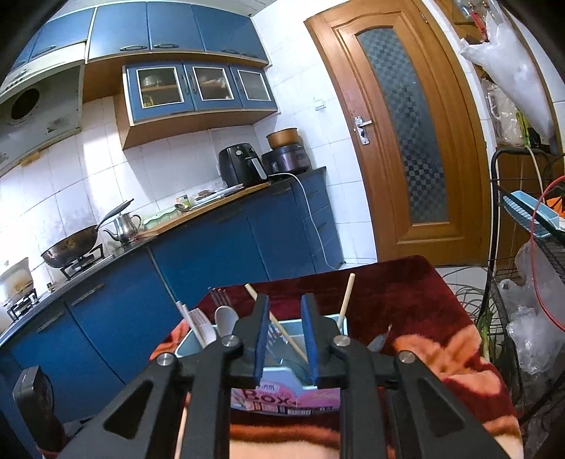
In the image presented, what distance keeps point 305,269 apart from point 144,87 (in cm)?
140.8

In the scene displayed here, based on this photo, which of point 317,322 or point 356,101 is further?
point 356,101

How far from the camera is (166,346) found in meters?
0.377

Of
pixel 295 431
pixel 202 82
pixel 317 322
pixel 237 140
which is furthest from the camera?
pixel 237 140

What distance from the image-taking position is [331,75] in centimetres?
102.6

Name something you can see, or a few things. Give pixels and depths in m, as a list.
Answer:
- box (283, 374): 0.162 m
- chopstick (289, 339): 0.216 m

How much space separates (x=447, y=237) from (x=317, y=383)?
143.4 centimetres

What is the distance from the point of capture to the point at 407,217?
1.184m

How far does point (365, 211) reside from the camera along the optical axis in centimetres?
142.4

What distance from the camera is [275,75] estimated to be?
4.210 feet

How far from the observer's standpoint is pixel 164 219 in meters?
1.054

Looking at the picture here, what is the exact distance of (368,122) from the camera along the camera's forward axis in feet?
3.390

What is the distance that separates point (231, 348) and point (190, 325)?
0.688 feet

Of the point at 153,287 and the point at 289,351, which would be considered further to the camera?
the point at 153,287

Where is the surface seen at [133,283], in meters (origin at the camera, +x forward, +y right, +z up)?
(0.603, -0.509, -0.130)

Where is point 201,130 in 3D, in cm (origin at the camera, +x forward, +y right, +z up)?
(128.6, -56.7, 79.8)

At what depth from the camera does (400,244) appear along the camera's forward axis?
1.276m

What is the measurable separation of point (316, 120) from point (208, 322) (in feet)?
4.839
